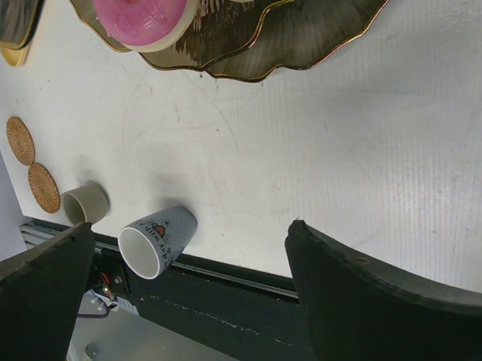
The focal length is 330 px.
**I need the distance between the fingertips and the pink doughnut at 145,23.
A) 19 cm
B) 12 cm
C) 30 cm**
B

